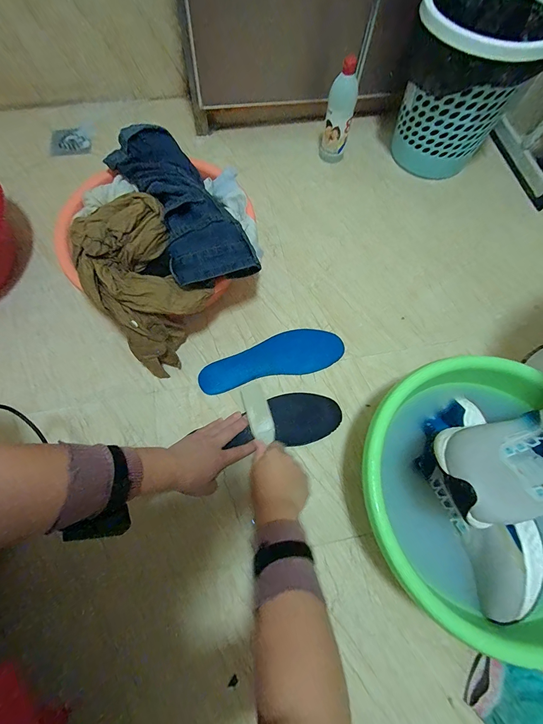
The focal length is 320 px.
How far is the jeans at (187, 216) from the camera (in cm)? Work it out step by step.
Endpoints: (133, 125), (226, 277)
Physical size ≈ 30.1 cm
Size in the image = √((226 − 133)² + (277 − 125)²) = 178 px
Distance = focal length × physical size ÷ size in the image = 320 × 30.1 ÷ 178 = 54.1 cm
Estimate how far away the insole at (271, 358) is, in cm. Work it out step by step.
Endpoints: (197, 377), (343, 343)
Physical size ≈ 29.1 cm
Size in the image = √((343 − 197)² + (377 − 343)²) = 150 px
Distance = focal length × physical size ÷ size in the image = 320 × 29.1 ÷ 150 = 62.1 cm
